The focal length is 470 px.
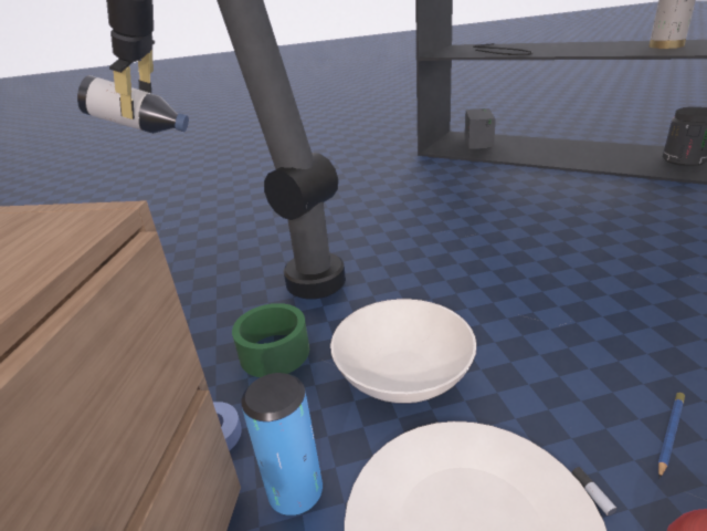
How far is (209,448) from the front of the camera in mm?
388

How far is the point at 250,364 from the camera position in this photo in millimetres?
595

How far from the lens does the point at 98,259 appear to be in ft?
0.903

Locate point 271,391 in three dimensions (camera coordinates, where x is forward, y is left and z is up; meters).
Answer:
(0.394, 0.068, -0.104)

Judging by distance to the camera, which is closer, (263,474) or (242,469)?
(263,474)

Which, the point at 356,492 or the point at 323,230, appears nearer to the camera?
the point at 356,492

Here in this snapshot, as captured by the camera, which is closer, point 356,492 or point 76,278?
point 76,278

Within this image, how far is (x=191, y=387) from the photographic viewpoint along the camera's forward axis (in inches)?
14.15

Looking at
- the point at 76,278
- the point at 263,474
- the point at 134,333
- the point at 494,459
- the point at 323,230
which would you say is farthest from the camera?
the point at 323,230

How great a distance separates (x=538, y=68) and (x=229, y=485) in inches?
93.05

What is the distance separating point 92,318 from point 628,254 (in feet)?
2.589

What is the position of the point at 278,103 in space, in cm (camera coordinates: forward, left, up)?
(62.5, 9.8, 21.3)

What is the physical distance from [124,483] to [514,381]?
43.1 cm

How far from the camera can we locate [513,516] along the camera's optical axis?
41.9 cm

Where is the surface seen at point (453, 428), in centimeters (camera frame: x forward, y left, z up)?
(49.2, -10.4, -16.9)

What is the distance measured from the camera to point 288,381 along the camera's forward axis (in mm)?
402

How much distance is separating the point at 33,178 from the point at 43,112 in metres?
1.200

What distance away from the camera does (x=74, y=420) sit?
237mm

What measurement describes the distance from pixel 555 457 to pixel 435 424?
0.119 meters

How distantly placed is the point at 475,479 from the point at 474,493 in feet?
0.050

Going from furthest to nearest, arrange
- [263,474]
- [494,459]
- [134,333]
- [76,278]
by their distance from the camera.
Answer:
[494,459] > [263,474] > [134,333] > [76,278]

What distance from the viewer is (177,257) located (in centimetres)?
90.2

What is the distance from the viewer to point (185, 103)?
2.228 metres
